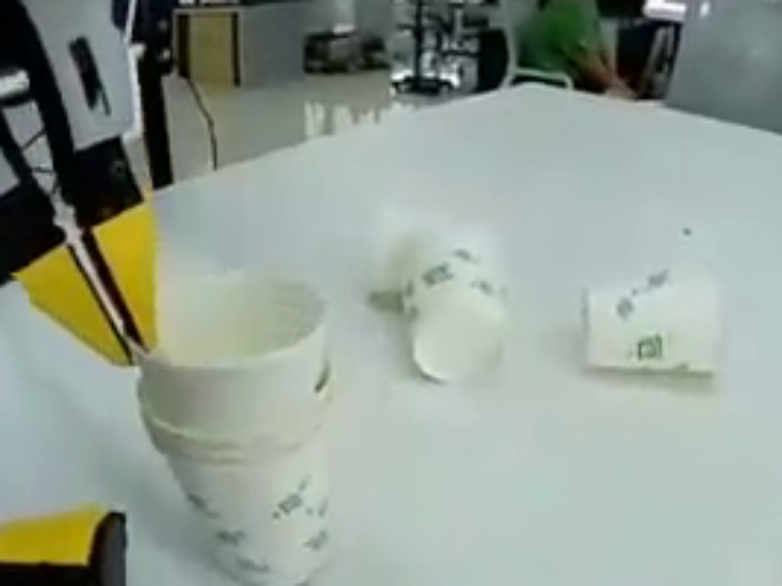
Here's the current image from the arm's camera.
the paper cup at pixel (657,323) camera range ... 340 millimetres
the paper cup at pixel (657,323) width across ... 56 millimetres
